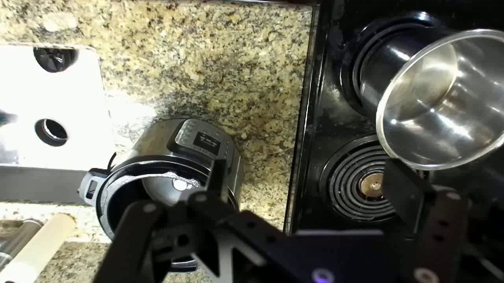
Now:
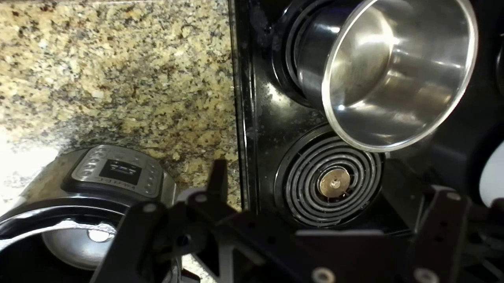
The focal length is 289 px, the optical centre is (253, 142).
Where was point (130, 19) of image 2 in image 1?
[230, 21]
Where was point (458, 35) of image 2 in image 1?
out of view
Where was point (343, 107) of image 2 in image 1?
[395, 122]
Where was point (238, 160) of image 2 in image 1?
[294, 148]
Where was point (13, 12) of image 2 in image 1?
[147, 8]
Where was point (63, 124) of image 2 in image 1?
[165, 96]
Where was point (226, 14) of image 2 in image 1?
[308, 25]
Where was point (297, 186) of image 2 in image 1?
[340, 181]
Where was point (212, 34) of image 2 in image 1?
[292, 41]
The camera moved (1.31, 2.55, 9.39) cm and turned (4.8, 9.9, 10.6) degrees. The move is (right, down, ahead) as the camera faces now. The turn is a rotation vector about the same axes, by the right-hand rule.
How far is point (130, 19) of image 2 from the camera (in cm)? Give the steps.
Match in image 1: (230, 21)
Lens distortion: small
Without the rotation = (230, 21) rotated by (-4.8, -9.9, -10.6) degrees = (160, 56)
Shift in y = 56 - 19 = 37 px
Pixels from centre = 56 - 142 = -86 px
Depth = (focal length · move down - pixels from centre · move ahead) / shift = (289 · 2.55 - (-86) · 9.39) / 37 = (736.95 - (-807.54)) / 37 = 1544.49 / 37 = 41.7 cm
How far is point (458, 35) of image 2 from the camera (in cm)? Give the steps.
Match in image 1: out of view, so can't triangulate
Depth by eye ≈ 34.4 cm
